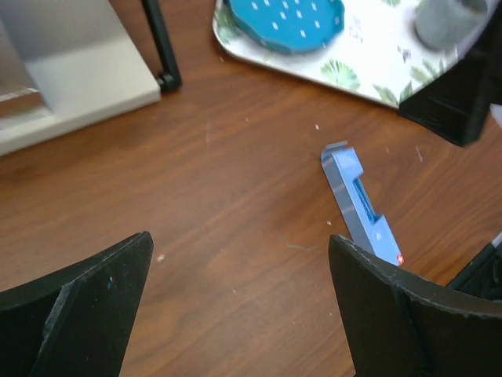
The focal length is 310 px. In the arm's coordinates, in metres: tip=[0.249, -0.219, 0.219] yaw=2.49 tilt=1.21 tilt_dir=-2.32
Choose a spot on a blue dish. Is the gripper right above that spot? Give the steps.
Blue dish: at (288, 27)
Where the gripper would land: (195, 276)
Gap right in the image ≈ 0.110 m
Gap up in the image ≈ 0.364 m
Image right, in the arm's axes = (cos(yaw), sin(yaw)) = (cos(2.49), sin(2.49)) = (-0.795, 0.606)
Image up, in the arm's axes = (-sin(yaw), cos(yaw)) = (-0.606, -0.795)
Move = gap right × image right + gap up × image up = 0.110 × (-0.795, 0.606) + 0.364 × (-0.606, -0.795) = (-0.308, -0.223) m
Goal = tip + move = (0.249, -0.219) + (-0.308, -0.223) = (-0.059, -0.442) m
Length of the move = √((-0.308)² + (-0.223)²) = 0.380 m
Lined up (within 0.02 m)? 0.380 ≥ 0.02, so no
